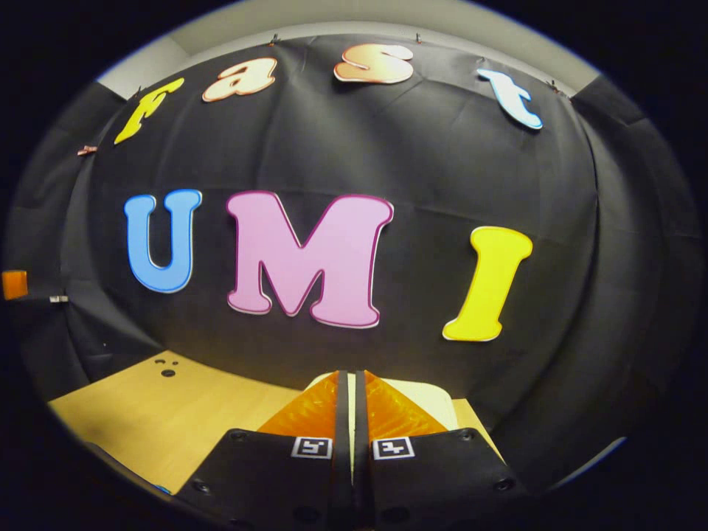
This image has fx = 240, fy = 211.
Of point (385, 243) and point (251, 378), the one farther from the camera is point (251, 378).
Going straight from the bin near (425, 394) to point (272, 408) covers 47.1 cm.
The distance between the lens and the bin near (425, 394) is 28.6 cm.
